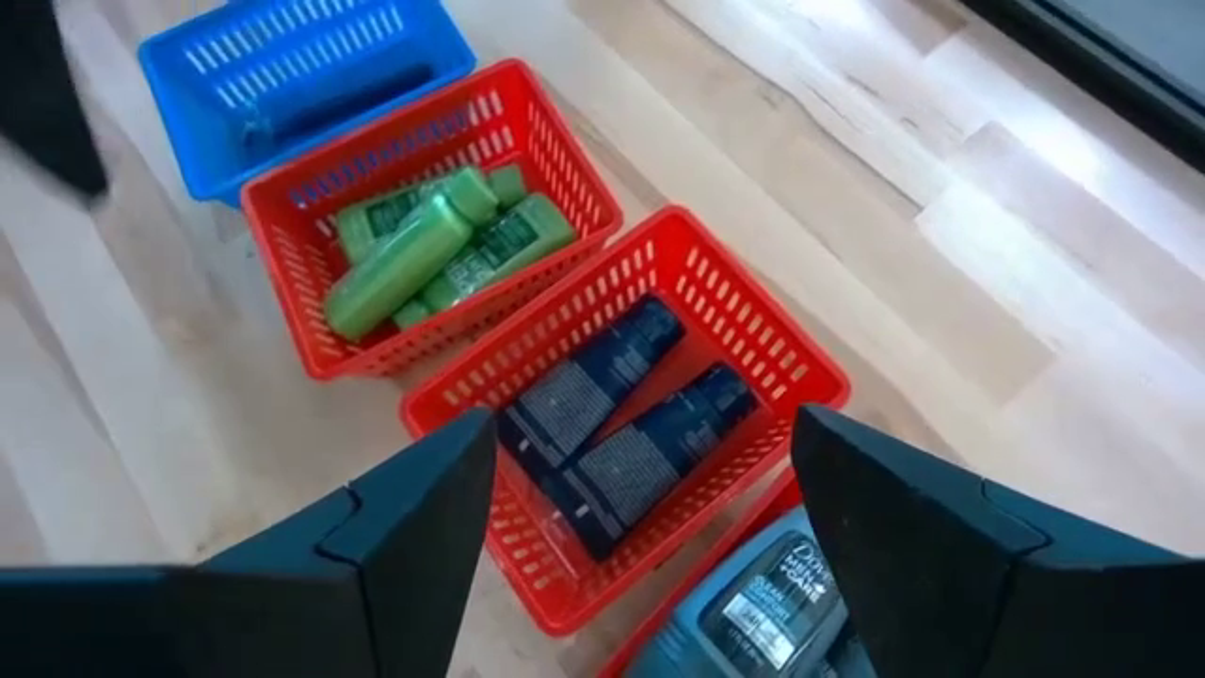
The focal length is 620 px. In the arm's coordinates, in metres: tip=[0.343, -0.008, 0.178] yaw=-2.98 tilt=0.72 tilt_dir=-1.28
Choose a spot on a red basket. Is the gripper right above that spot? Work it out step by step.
Red basket: pixel (486, 123)
Going straight down, the gripper lands at: (666, 511)
Gap right in the image ≈ -0.088 m
Gap up in the image ≈ 0.198 m
Image right, in the arm's axes = (cos(yaw), sin(yaw)) = (cos(-2.98), sin(-2.98)) = (-0.987, -0.161)
Image up, in the arm's axes = (-sin(yaw), cos(yaw)) = (0.161, -0.987)
Move = gap right * image right + gap up * image up = -0.088 * (-0.987, -0.161) + 0.198 * (0.161, -0.987) = (0.119, -0.181) m
Target = tip + move = (0.343, -0.008) + (0.119, -0.181) = (0.462, -0.189) m
Length of the move = sqrt(0.119^2 + (-0.181)^2) = 0.217 m
Lined up (within 0.02 m)? 0.217 >= 0.02, so no
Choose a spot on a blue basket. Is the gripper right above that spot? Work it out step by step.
Blue basket: pixel (277, 72)
Going straight down, the gripper lands at: (666, 511)
Gap right in the image ≈ -0.219 m
Gap up in the image ≈ 0.249 m
Image right, in the arm's axes = (cos(yaw), sin(yaw)) = (cos(-2.98), sin(-2.98)) = (-0.987, -0.161)
Image up, in the arm's axes = (-sin(yaw), cos(yaw)) = (0.161, -0.987)
Move = gap right * image right + gap up * image up = -0.219 * (-0.987, -0.161) + 0.249 * (0.161, -0.987) = (0.256, -0.211) m
Target = tip + move = (0.343, -0.008) + (0.256, -0.211) = (0.599, -0.219) m
Length of the move = sqrt(0.256^2 + (-0.211)^2) = 0.332 m
Lined up (within 0.02 m)? 0.332 >= 0.02, so no
